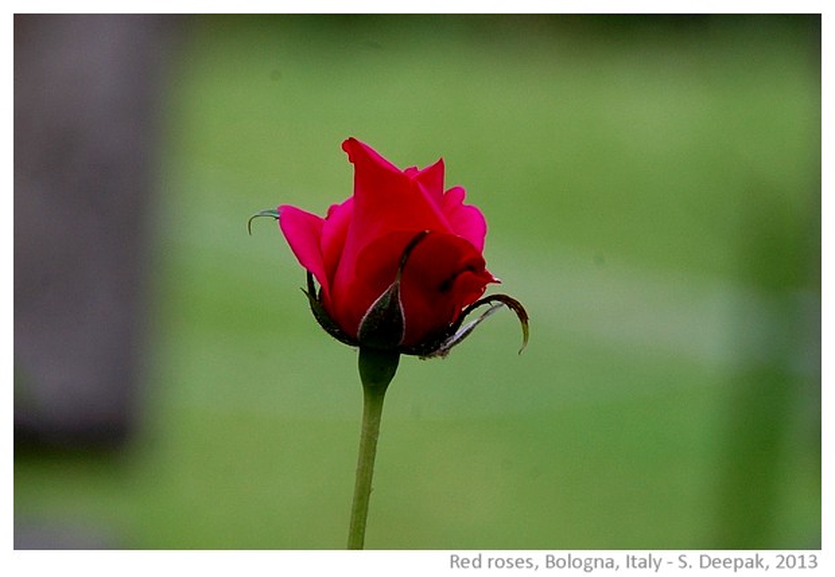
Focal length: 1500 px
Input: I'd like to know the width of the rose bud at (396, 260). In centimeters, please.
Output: 4.3 cm
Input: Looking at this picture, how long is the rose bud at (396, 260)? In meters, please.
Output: 0.063 m
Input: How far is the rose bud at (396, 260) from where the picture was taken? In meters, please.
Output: 0.336 m
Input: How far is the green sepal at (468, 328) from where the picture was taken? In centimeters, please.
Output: 33.6 cm
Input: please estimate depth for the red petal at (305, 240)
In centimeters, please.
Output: 33.6 cm
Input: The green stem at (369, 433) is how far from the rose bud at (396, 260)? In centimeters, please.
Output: 3.9 cm
